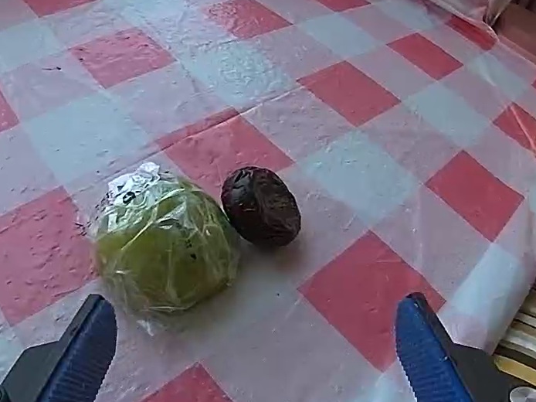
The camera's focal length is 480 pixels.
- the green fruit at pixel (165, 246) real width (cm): 5.6
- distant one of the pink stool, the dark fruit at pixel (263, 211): pink stool
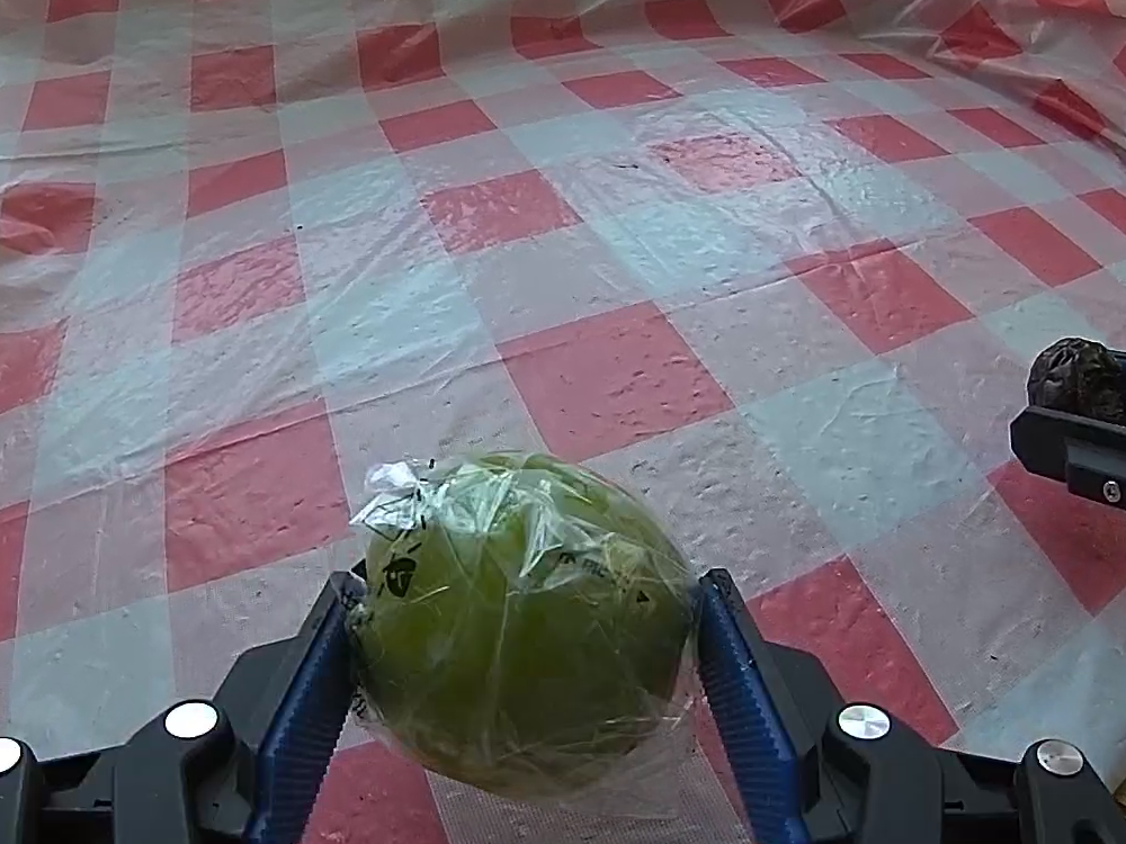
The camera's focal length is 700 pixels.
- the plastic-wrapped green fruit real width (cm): 5.1
